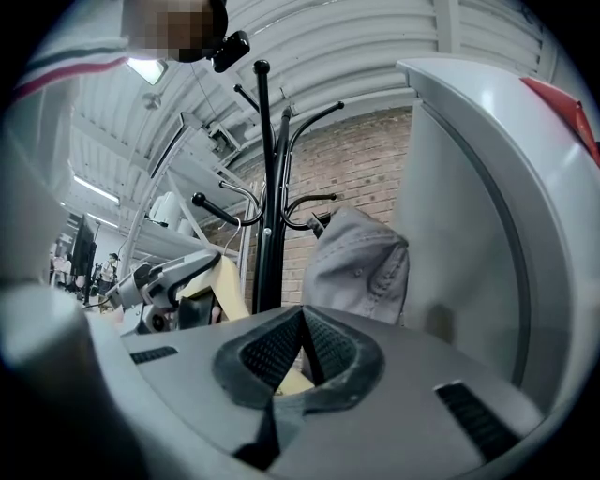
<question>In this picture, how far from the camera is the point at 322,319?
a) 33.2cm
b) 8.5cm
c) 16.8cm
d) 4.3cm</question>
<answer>b</answer>
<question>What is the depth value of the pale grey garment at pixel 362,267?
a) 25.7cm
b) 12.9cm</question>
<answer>b</answer>
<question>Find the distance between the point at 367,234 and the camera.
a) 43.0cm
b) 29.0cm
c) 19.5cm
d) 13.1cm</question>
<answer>d</answer>
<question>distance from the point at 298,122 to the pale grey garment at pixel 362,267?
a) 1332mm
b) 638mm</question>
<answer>a</answer>
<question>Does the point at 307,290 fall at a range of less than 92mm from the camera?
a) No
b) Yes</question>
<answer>a</answer>
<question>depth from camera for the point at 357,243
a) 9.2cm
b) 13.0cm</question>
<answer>b</answer>
